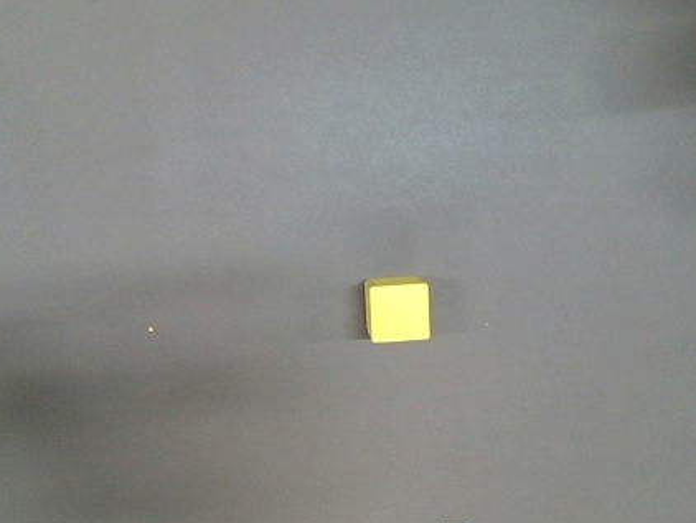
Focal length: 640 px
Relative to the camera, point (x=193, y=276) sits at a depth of 0.578 meters.
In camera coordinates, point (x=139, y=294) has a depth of 0.577 meters.
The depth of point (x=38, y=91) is 0.551 meters.
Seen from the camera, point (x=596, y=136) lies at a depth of 0.587 meters.
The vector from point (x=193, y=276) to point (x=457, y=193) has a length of 0.250 meters.
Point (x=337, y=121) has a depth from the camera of 0.572 meters.
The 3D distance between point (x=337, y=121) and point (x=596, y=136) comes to 0.228 meters.
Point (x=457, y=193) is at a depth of 0.586 meters.
